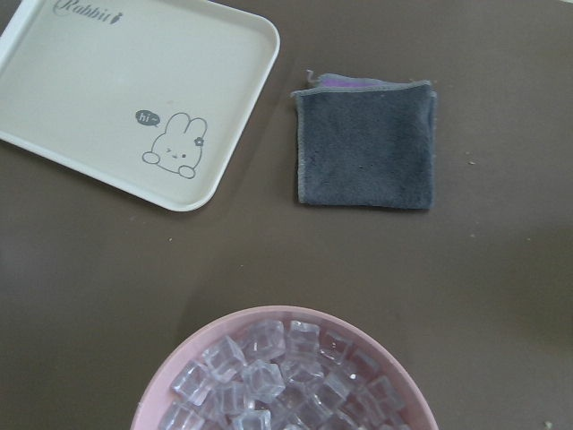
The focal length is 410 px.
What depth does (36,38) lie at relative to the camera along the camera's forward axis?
18.52 inches

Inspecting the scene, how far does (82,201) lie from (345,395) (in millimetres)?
311

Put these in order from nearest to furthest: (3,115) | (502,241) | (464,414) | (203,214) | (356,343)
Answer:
(356,343) → (464,414) → (502,241) → (203,214) → (3,115)

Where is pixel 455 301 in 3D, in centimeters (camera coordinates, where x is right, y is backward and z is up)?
(14.3, -35.4, -7.5)

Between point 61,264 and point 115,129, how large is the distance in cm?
14.6

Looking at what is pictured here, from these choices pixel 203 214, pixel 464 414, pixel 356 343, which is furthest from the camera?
pixel 203 214

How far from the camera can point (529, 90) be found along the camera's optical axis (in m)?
0.390

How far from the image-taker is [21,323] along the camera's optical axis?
395mm

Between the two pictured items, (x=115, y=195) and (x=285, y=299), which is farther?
(x=115, y=195)

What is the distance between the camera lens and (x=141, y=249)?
399 millimetres

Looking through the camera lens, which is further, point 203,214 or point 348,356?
point 203,214

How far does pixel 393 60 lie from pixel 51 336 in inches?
16.70

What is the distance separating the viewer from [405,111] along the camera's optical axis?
38.8 cm

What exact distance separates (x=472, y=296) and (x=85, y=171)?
1.252ft

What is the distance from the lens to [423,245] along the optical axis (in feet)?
1.208

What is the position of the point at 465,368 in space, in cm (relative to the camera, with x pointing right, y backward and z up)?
(14.6, -34.1, -12.8)

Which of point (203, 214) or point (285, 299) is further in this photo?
point (203, 214)

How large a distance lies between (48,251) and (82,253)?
3.7 cm

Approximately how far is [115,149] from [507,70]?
1.298 feet

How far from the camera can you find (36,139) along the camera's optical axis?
1.441ft

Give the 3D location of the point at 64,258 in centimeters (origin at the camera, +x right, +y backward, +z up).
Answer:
(-21.8, -40.6, -4.4)

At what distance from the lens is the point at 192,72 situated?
43.6 centimetres

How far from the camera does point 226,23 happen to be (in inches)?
17.49
